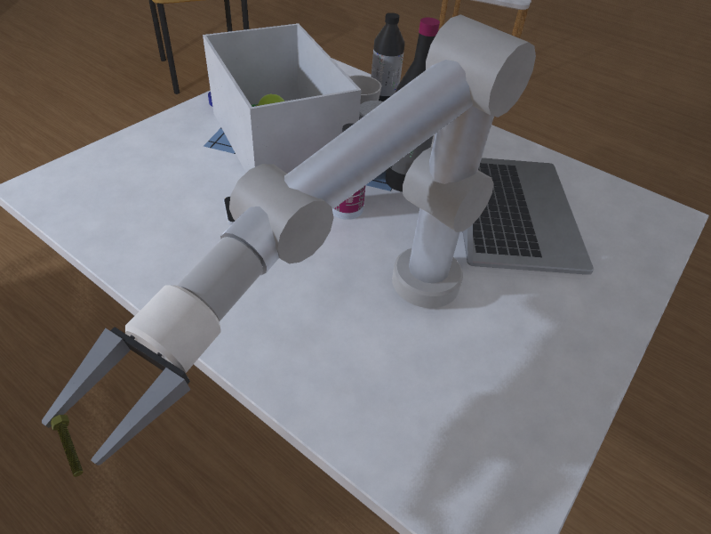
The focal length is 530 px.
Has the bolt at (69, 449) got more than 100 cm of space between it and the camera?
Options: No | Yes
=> No
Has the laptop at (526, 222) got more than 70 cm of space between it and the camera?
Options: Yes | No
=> Yes
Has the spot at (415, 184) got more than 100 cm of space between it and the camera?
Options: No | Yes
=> No
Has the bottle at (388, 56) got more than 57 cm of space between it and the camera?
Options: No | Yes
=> Yes
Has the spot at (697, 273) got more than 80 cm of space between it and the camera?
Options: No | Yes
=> Yes
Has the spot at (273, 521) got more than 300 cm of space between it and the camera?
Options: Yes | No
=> No
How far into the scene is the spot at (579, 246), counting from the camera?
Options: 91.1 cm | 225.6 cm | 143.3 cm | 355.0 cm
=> 91.1 cm
